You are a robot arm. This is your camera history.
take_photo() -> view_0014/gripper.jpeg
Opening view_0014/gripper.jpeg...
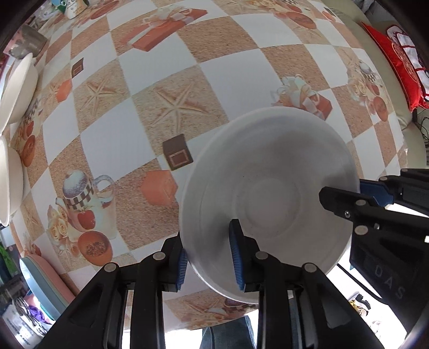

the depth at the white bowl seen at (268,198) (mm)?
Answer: 127 mm
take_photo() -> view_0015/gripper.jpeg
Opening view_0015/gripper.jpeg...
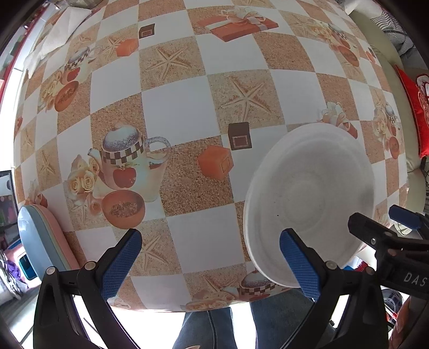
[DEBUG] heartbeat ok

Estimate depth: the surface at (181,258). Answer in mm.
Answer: 153 mm
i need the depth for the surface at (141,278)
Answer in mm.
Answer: 154 mm
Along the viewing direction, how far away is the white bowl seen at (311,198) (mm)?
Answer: 147 mm
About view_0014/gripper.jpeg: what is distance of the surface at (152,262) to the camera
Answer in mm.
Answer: 70 mm
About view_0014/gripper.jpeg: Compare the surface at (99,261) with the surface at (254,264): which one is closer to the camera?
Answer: the surface at (254,264)
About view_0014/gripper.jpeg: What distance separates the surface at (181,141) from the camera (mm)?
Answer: 125 mm
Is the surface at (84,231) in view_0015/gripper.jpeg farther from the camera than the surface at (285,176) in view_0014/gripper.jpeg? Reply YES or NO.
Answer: YES
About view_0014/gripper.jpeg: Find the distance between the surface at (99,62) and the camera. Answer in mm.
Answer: 112 mm
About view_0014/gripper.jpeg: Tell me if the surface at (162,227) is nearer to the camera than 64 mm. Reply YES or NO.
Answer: NO
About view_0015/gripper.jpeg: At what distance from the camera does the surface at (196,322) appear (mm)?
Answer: 242 mm
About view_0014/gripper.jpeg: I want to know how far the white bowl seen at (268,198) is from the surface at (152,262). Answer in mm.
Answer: 97 mm
